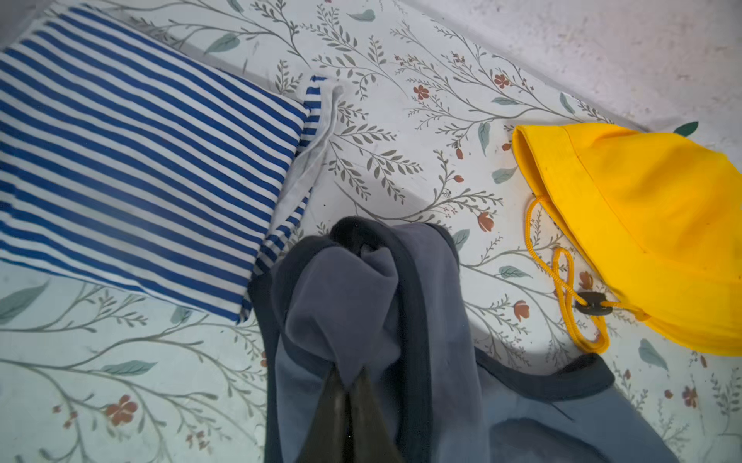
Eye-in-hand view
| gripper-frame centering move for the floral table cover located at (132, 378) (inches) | 5.3 to the left, then 2.4 down |
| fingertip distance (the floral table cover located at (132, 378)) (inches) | 6.1 |
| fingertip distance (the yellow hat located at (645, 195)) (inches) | 11.7 |
